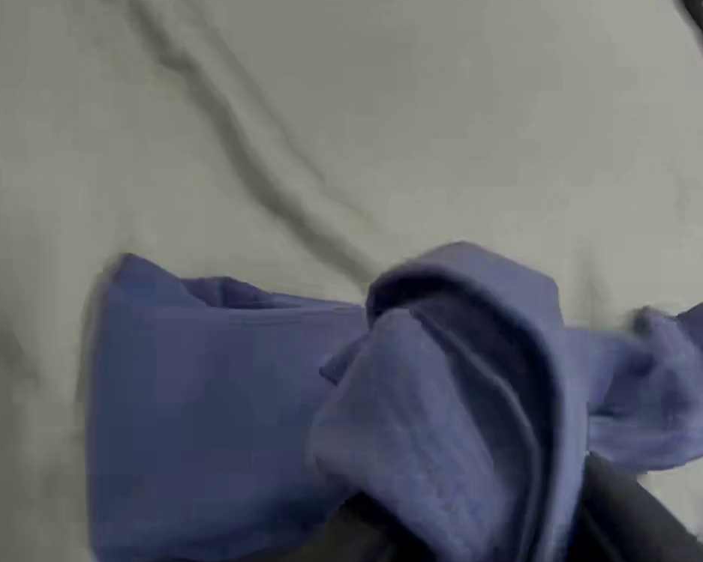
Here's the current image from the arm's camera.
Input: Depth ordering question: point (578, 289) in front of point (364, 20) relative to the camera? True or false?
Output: False
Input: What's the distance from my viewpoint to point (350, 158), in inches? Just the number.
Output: 7.4
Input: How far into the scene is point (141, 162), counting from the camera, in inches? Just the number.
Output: 5.8
